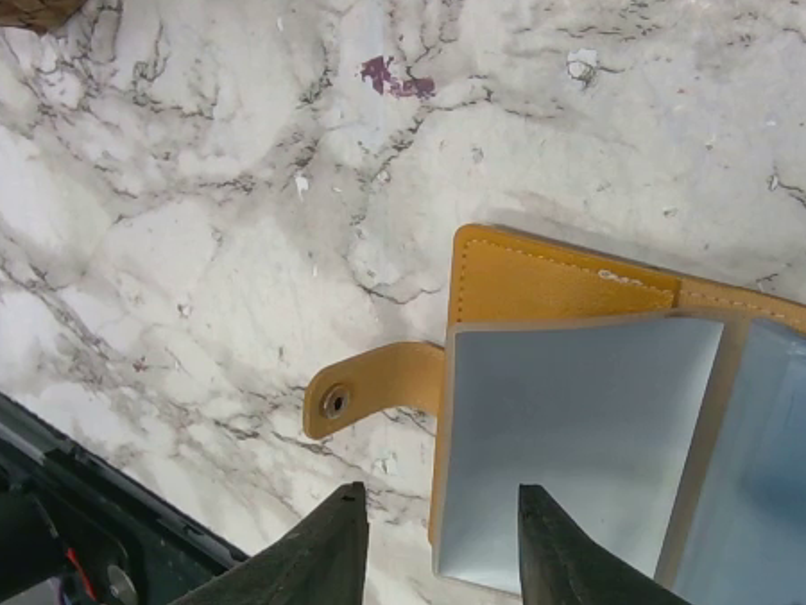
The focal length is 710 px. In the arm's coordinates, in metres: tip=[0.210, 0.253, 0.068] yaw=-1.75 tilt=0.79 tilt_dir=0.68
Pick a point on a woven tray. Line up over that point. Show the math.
Woven tray: pixel (15, 2)
Where the gripper would land: (503, 461)
Error right in the picture ≈ -0.217 m
Error up in the picture ≈ 0.119 m
Picture right, in the arm's axes = (cos(yaw), sin(yaw)) = (cos(-1.75), sin(-1.75)) = (-0.178, -0.984)
Picture up, in the arm's axes = (-sin(yaw), cos(yaw)) = (0.984, -0.178)
Move = error right * picture right + error up * picture up = -0.217 * (-0.178, -0.984) + 0.119 * (0.984, -0.178) = (0.156, 0.192) m
New position = tip + move = (0.210, 0.253) + (0.156, 0.192) = (0.366, 0.445) m
Length of the move = sqrt(0.156^2 + 0.192^2) = 0.247 m
Lined up before the move (within 0.02 m)? 0.247 >= 0.02, so no
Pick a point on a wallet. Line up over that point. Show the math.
Wallet: pixel (774, 453)
Where the gripper would land: (503, 461)
Error right in the picture ≈ 0.054 m
Error up in the picture ≈ 0.008 m
Picture right, in the arm's axes = (cos(yaw), sin(yaw)) = (cos(-1.75), sin(-1.75)) = (-0.178, -0.984)
Picture up, in the arm's axes = (-sin(yaw), cos(yaw)) = (0.984, -0.178)
Move = error right * picture right + error up * picture up = 0.054 * (-0.178, -0.984) + 0.008 * (0.984, -0.178) = (-0.002, -0.055) m
New position = tip + move = (0.210, 0.253) + (-0.002, -0.055) = (0.208, 0.198) m
Length of the move = sqrt((-0.002)^2 + (-0.055)^2) = 0.055 m
Lined up before the move (within 0.02 m)? 0.055 >= 0.02, so no
